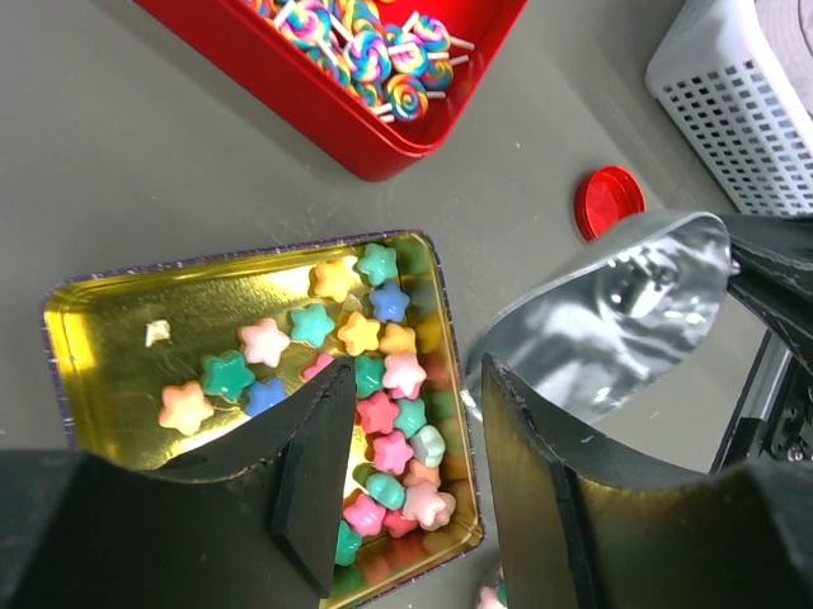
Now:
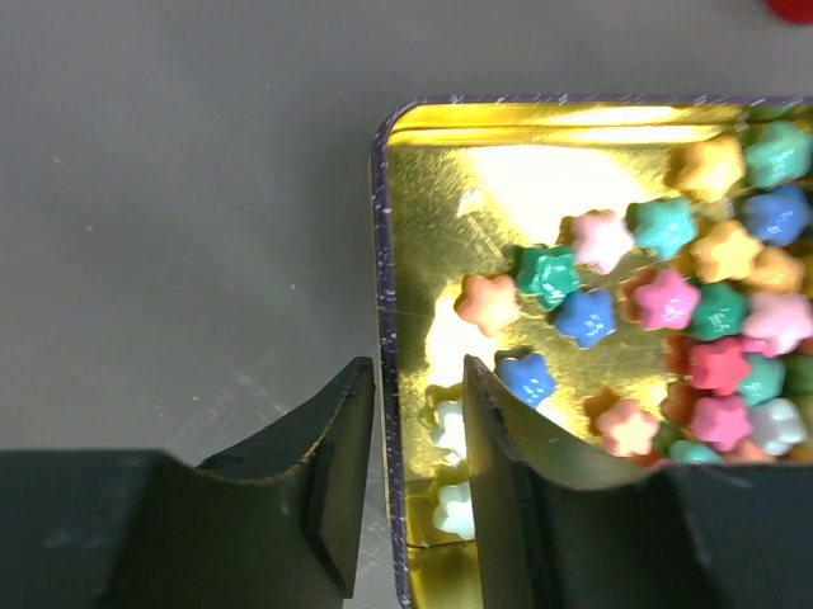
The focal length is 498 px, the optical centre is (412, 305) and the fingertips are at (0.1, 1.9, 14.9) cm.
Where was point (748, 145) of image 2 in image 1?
[358, 260]
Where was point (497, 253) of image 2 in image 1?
[186, 367]
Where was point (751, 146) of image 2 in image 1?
[361, 259]
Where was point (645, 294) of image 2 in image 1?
[310, 374]
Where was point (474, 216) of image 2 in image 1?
[161, 343]
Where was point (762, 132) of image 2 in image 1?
[366, 249]
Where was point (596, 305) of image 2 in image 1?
[271, 390]
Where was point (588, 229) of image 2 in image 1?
[250, 337]
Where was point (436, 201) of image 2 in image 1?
[126, 337]
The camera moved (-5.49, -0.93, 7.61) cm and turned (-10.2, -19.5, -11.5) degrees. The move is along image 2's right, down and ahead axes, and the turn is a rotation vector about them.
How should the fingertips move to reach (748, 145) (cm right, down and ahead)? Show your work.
Match in image 1: (358, 260)
Lens distortion: small
With the camera's turn undone = (358, 260) rotated by (10.2, 19.5, 11.5) degrees = (550, 173)
Disparity in x = 550 - 748 = -198 px
Pixels from centre = 550 - 412 = 138 px
Depth = (focal length * move right - pixels from centre * move ahead) / disparity = (498 * (-5.49) - 138 * 7.61) / (-198) = (-2734.02 - 1050.18) / (-198) = -3784.2 / (-198) = 19.1 cm
Right of the camera: about 13.1 cm
Down from the camera: about -6.2 cm
Offset = (right, down, depth) - fingertips = (13.1, -6.2, 19.1) - (0.1, 1.9, 14.9) = (13.0, -8.1, 4.2) cm
Between the fingers? no
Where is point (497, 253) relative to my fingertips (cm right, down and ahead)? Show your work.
Match in image 1: (186, 367)
Lens distortion: small
With the camera's turn undone = (186, 367) rotated by (10.2, 19.5, 11.5) degrees = (370, 250)
Disparity in x = 370 - 497 = -127 px
Pixels from centre = 370 - 412 = -42 px
Depth = (focal length * move right - pixels from centre * move ahead) / disparity = (498 * (-5.49) - (-42) * 7.61) / (-127) = (-2734.02 - (-319.62)) / (-127) = -2414.4 / (-127) = 19.0 cm
Right of the camera = (x - centre x) * depth / focal length = (497 - 412) * 19.0 / 498 = 3.2 cm
Down from the camera = (y - centre y) * depth / focal length = (253 - 305) * 19.0 / 498 = -2.0 cm
Offset = (right, down, depth) - fingertips = (3.2, -2.0, 19.0) - (0.1, 1.9, 14.9) = (3.1, -3.9, 4.1) cm
Between the fingers? no
